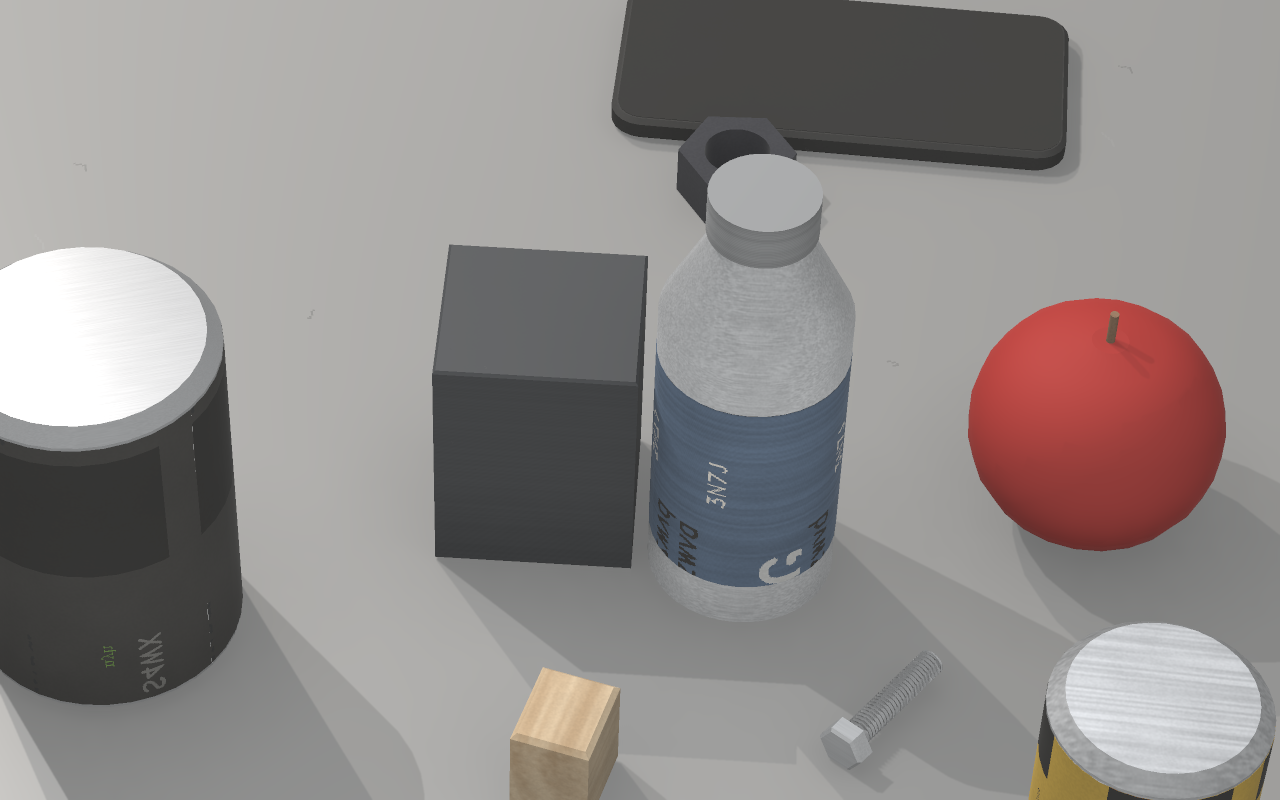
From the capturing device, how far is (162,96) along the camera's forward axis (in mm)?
1186

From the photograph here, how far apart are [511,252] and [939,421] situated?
148mm

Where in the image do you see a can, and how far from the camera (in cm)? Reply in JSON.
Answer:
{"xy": [113, 479], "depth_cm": 94.1}

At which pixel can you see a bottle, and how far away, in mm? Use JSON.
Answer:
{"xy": [750, 400], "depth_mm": 972}

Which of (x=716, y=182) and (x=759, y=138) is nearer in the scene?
(x=716, y=182)

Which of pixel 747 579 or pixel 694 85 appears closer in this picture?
pixel 747 579

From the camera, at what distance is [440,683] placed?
1.018m

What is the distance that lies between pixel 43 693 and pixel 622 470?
0.169 meters

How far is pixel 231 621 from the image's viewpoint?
1017 mm

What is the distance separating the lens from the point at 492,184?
116.1cm

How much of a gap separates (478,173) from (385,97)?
4.7 centimetres

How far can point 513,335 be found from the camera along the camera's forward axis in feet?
3.303

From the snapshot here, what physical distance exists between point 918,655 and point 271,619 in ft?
0.593

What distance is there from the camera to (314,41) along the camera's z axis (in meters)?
1.207

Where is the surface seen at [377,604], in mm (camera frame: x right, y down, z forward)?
(-74, 58, 1037)

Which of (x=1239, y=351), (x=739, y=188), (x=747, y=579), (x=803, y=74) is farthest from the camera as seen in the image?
(x=803, y=74)

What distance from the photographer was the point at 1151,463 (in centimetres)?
101.5

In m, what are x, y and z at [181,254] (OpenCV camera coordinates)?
(-0.141, -0.045, 1.134)

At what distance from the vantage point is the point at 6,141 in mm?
1168
